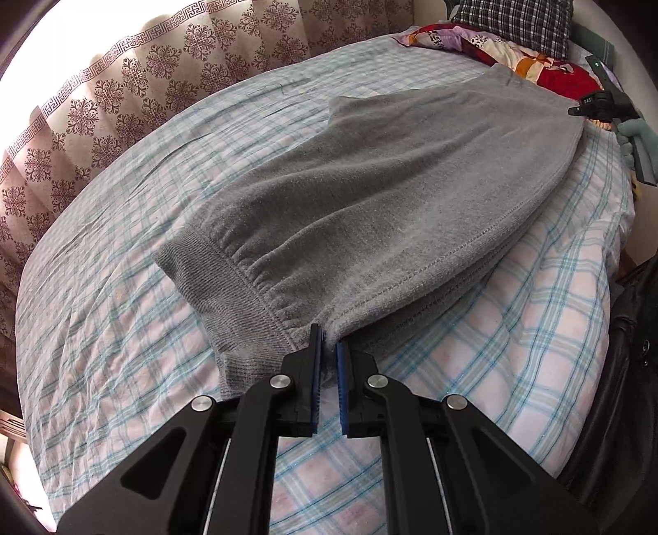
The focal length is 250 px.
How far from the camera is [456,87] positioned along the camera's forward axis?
0.963 feet

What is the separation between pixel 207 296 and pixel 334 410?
0.10m

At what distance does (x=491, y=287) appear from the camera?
0.460 ft

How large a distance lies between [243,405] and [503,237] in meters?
0.16

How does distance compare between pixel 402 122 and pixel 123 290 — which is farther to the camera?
pixel 402 122

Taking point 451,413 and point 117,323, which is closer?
point 451,413

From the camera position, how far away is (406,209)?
18.7 centimetres

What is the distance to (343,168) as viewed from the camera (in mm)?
194

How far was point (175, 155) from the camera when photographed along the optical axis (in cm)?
35.1

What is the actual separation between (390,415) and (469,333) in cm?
9.3

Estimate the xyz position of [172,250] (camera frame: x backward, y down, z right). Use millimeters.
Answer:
(-157, -14, -110)

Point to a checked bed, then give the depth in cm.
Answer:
[123,329], 18.5 cm

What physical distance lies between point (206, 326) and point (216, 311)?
12 millimetres

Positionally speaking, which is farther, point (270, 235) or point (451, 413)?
point (270, 235)

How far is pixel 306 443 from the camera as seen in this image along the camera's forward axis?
11.4 cm

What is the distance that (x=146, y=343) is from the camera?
0.18 metres

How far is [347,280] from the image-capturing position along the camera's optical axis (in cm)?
15.4

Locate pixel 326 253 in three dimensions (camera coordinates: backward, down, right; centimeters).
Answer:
(-16.5, -1.1, 0.0)
